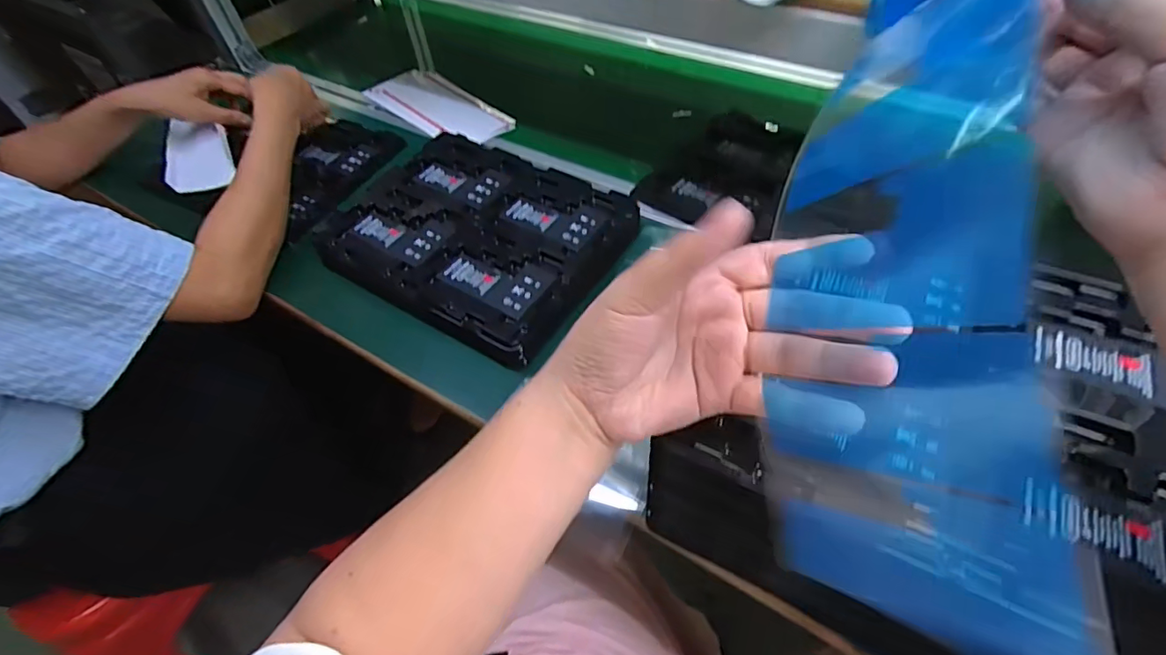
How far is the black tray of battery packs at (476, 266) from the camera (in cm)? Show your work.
Edges: (375, 181), (586, 297)
Actual size ~ 25.3 cm
Size in the image = sqrt((586 - 375)**2 + (297 - 181)**2) = 241 px
Focal length ~ 530 px
Distance from the camera = focal length * actual size / size in the image = 530 * 25.3 / 241 = 55.6 cm
